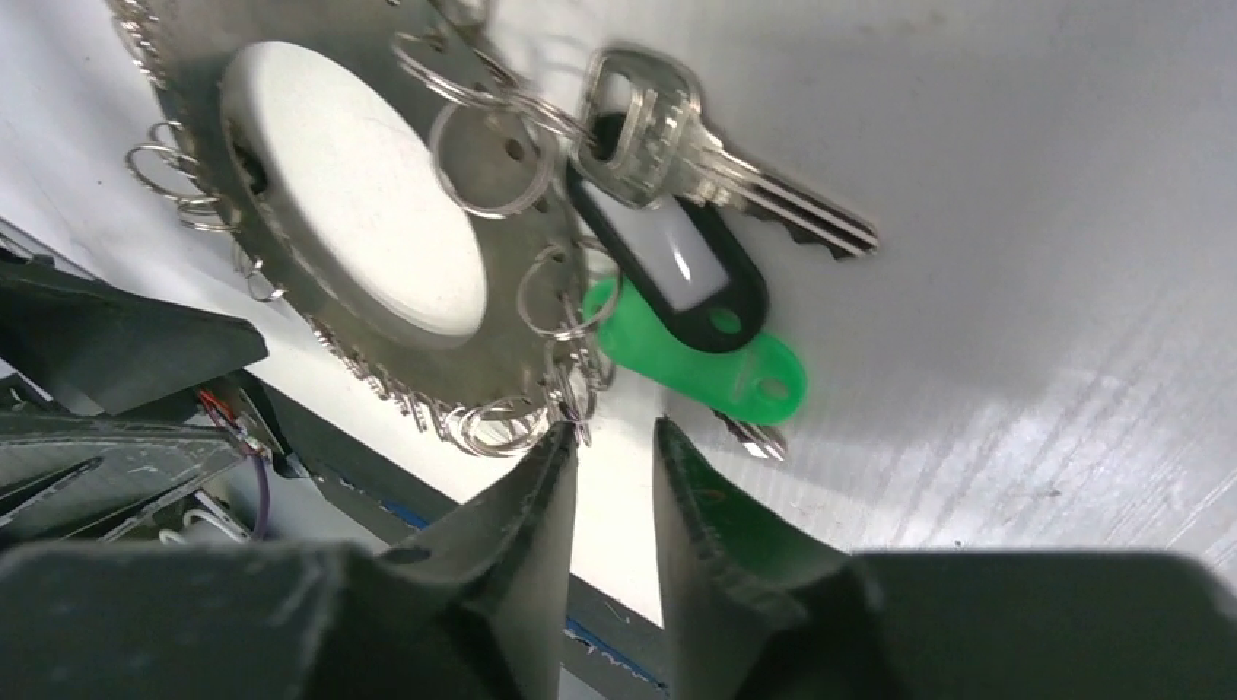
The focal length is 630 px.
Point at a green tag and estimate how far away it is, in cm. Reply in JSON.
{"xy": [749, 382], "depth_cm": 12.4}
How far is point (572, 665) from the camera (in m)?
0.333
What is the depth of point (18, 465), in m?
0.174
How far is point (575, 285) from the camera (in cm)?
13.1
